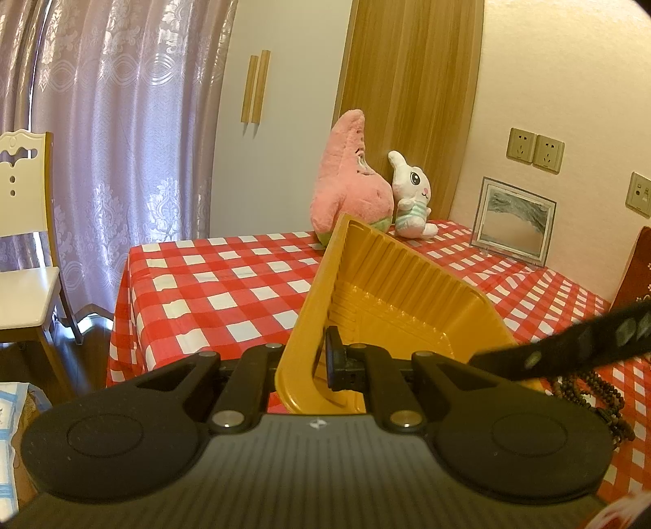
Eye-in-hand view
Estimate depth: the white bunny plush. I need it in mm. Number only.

613

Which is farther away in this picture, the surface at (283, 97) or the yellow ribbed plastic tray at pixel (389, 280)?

surface at (283, 97)

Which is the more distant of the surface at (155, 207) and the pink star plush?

surface at (155, 207)

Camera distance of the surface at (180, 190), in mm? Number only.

1208

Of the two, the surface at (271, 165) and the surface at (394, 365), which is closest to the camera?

surface at (394, 365)

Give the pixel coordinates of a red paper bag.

not in frame

